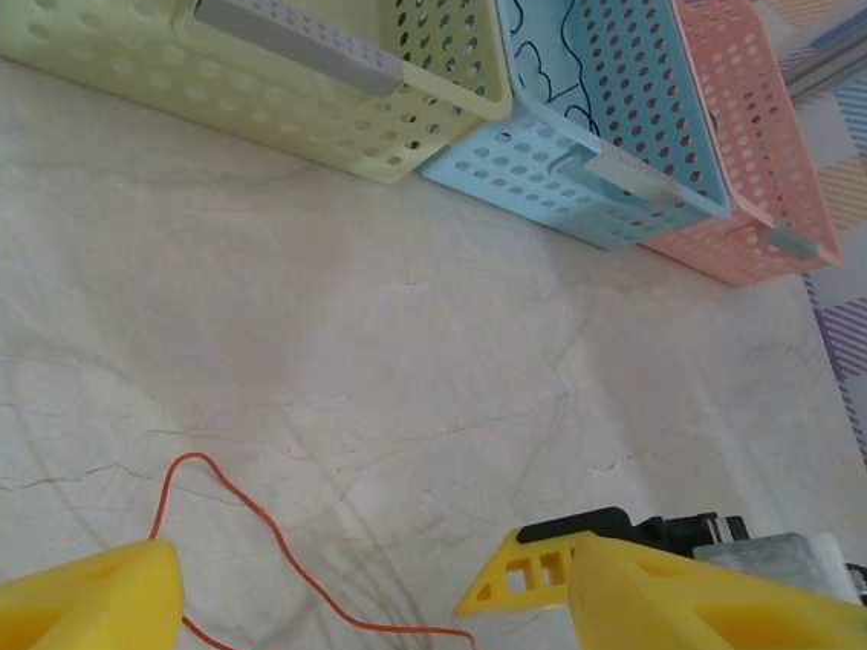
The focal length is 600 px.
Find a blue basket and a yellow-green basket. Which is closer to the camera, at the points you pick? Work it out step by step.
Blue basket: pixel (601, 155), depth: about 31.0 cm
Yellow-green basket: pixel (357, 74), depth: about 22.7 cm
Compare the depths: 22.7 < 31.0
Closer: yellow-green basket
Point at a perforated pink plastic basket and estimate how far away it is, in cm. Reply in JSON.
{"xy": [779, 234], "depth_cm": 43.6}
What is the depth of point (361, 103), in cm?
25.6
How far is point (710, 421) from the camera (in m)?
0.459
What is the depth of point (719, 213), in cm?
37.7
